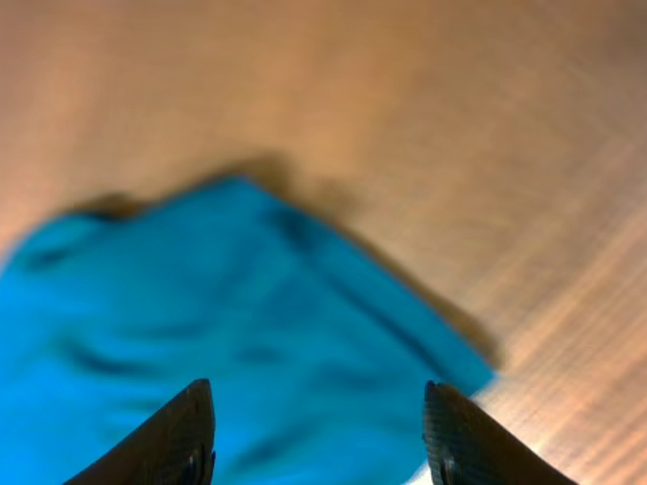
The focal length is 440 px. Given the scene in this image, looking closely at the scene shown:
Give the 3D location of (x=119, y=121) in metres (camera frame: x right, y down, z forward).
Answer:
(-0.136, -0.081, 0.291)

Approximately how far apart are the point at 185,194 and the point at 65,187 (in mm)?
114

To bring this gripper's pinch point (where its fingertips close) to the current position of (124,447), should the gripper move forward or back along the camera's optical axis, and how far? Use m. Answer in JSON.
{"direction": "back", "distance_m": 0.031}

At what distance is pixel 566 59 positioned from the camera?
18.2cm

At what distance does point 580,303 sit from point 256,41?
0.21m

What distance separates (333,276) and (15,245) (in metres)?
0.28

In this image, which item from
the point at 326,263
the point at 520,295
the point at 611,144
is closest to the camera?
the point at 611,144

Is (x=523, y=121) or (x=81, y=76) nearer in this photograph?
(x=523, y=121)

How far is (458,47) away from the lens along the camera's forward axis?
0.652ft

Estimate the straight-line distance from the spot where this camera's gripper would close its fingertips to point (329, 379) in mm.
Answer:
164

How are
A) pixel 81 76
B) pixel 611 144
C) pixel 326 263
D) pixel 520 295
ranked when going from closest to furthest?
pixel 611 144 → pixel 520 295 → pixel 326 263 → pixel 81 76

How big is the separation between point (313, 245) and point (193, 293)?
0.304 feet

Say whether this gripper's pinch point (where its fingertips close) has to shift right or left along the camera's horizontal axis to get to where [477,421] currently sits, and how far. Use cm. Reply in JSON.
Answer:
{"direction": "right", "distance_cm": 2.5}

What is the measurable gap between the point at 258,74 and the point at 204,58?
0.04m

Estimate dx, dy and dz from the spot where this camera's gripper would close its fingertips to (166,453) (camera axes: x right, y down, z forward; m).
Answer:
(-0.025, -0.002, -0.028)

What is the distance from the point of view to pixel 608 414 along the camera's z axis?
19.6 centimetres

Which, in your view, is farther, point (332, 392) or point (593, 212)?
point (332, 392)

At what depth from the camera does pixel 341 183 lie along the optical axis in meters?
0.23

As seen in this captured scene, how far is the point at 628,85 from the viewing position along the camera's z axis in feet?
0.57

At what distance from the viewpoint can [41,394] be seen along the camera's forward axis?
371mm

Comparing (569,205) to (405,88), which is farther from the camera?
(405,88)

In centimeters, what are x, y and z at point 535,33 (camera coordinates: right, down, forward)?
(9.1, -9.0, 18.5)

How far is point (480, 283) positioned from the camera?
21.1 cm

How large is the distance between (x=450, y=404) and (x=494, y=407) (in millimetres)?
159

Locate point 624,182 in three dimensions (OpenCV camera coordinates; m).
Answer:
(0.126, -0.025, 0.180)

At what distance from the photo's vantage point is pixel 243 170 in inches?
10.12

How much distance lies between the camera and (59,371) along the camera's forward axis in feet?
1.17
